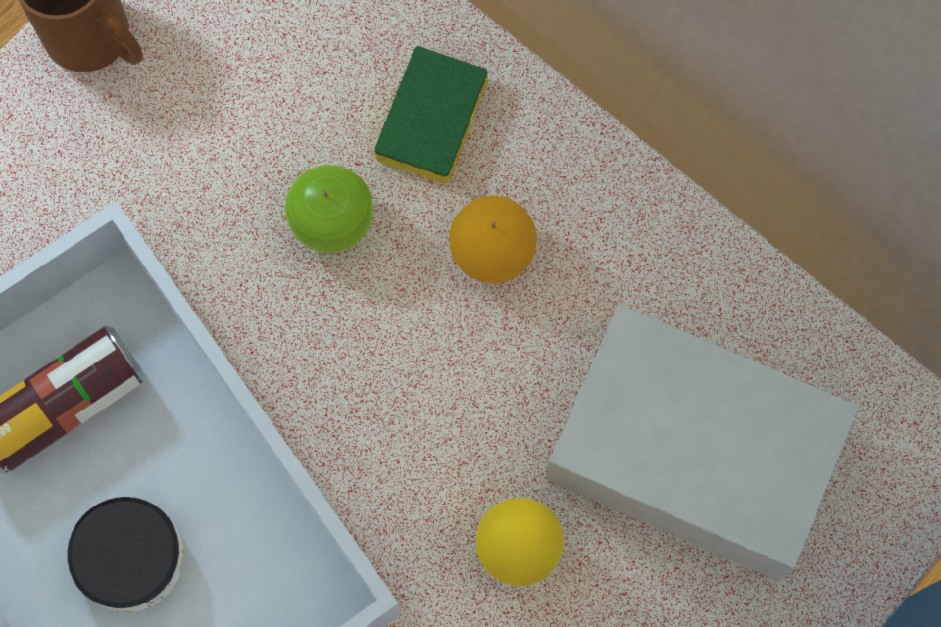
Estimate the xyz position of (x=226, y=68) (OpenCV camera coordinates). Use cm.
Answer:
(-20.2, -20.4, 157.6)

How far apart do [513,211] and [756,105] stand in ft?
0.671

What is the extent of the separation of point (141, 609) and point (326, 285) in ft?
0.964

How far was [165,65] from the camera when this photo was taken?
62.07 inches

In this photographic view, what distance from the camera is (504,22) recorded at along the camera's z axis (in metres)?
1.715

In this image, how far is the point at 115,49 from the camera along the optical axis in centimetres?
154.9

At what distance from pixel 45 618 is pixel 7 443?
0.455ft

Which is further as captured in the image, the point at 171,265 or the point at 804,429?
the point at 171,265

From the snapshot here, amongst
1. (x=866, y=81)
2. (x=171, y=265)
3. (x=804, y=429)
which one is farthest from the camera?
(x=171, y=265)

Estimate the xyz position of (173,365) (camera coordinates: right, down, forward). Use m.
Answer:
(-0.236, 0.042, 1.507)

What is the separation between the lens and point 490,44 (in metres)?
1.582

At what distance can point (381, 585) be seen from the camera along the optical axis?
139.0 cm

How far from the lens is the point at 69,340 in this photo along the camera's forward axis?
59.54 inches

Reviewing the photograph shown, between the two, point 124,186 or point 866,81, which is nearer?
point 866,81

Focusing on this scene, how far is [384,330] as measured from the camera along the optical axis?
1518 millimetres

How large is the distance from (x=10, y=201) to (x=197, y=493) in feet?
0.951

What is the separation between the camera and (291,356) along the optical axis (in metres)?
1.512

